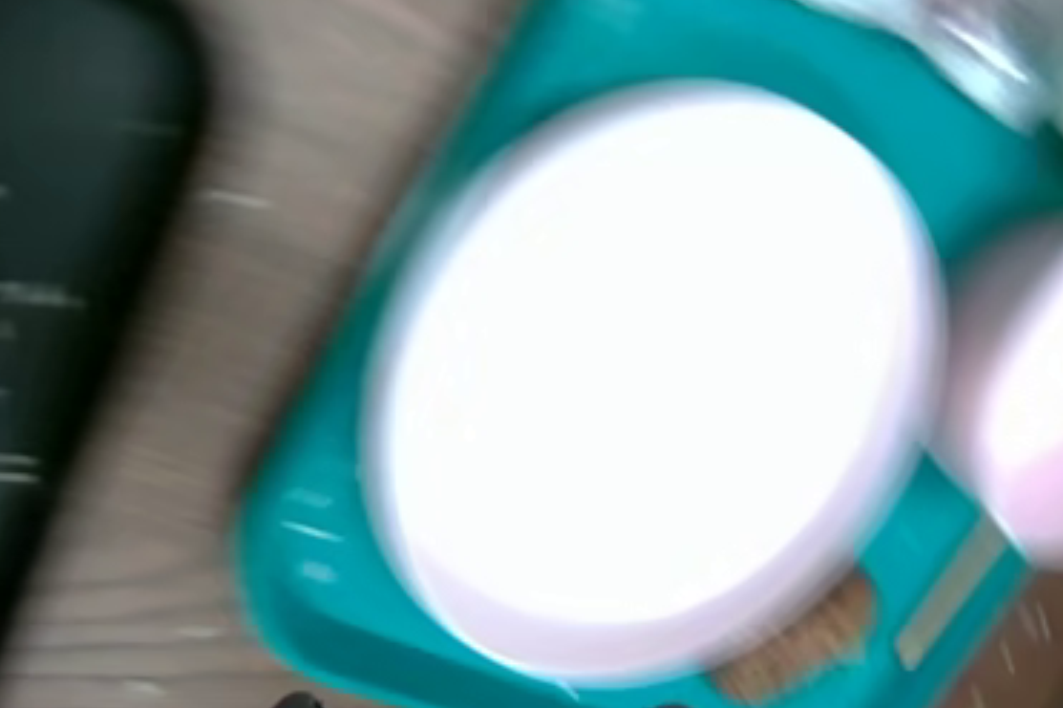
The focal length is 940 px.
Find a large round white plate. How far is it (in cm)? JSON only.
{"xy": [648, 396], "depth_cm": 29.3}
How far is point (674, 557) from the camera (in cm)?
32.2
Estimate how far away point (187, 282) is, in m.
0.235
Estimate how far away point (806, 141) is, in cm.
26.2
